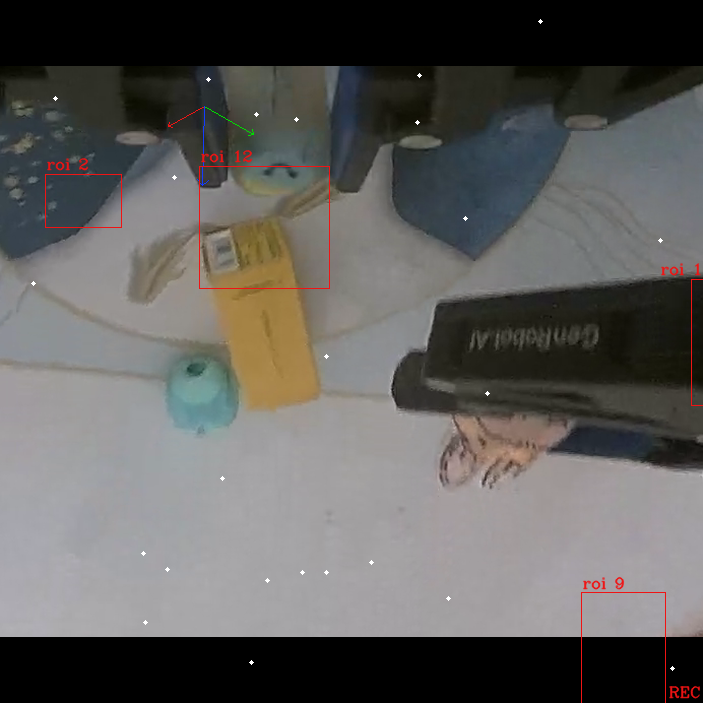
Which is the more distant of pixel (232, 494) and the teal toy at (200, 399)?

Pixel (232, 494) is the more distant one.

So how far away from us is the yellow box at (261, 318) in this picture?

Depth: 0.279 metres.

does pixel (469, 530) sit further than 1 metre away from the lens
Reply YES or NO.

NO.

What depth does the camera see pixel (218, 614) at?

It's 0.476 metres away.

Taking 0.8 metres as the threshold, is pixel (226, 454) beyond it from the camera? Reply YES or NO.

NO.

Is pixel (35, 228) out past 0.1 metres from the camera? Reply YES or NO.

YES.

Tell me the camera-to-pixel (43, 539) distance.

I'd estimate 0.390 metres.

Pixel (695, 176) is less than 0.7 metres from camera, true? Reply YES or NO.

YES.

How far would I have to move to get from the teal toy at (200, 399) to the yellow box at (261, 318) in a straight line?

Close to 0.059 metres.

